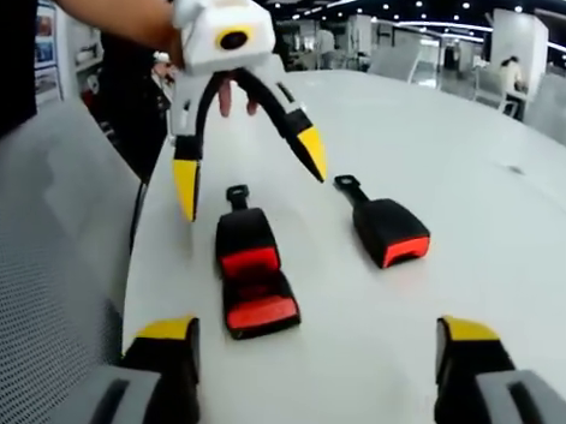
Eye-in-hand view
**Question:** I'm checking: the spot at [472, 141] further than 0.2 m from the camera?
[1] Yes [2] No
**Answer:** 1

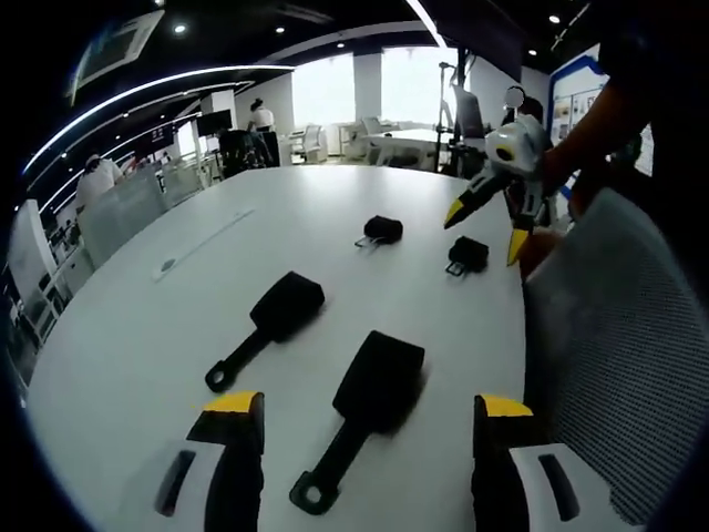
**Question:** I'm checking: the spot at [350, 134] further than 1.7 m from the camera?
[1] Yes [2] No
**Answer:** 1

